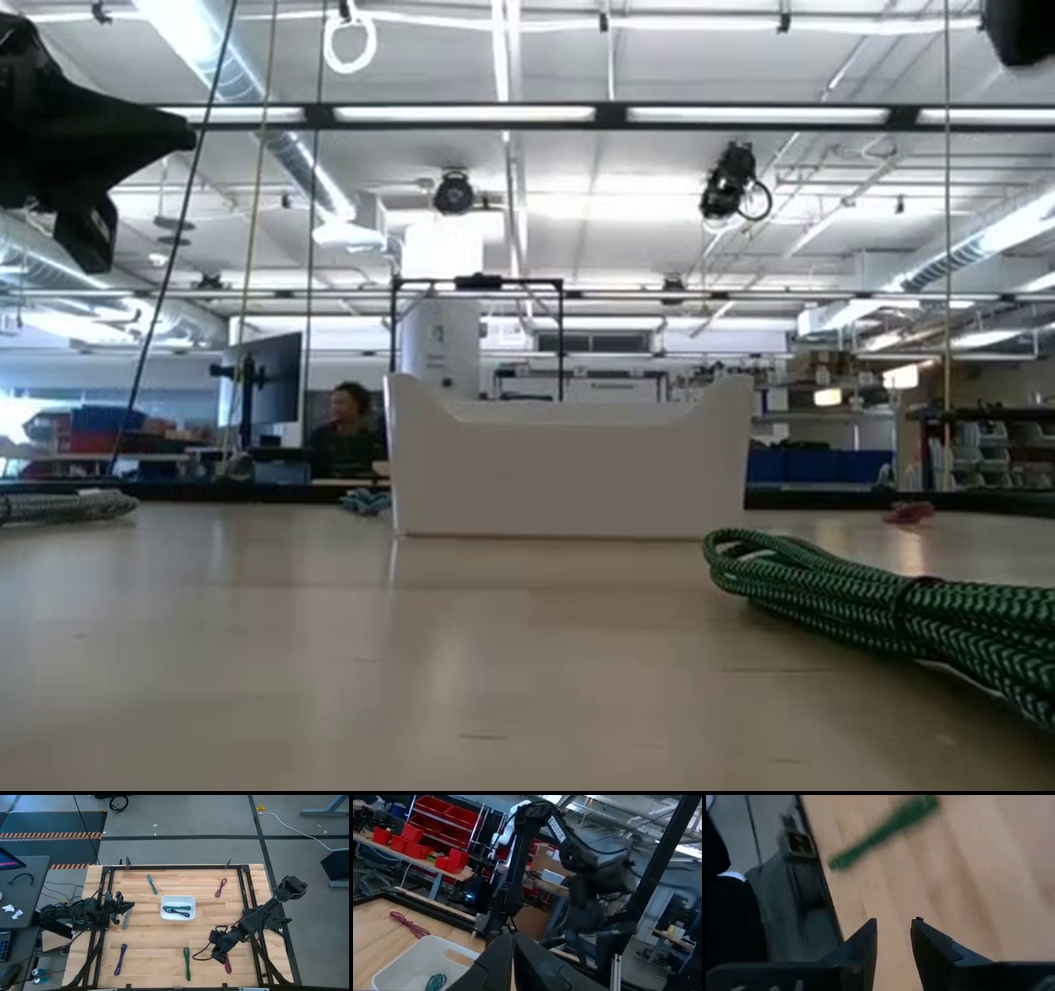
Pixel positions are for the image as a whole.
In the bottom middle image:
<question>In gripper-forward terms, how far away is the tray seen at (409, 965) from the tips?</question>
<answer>9.9 in</answer>
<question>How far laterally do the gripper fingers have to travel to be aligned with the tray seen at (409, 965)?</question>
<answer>5.7 in to the left</answer>
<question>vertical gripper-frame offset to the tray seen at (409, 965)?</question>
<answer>7.2 in down</answer>
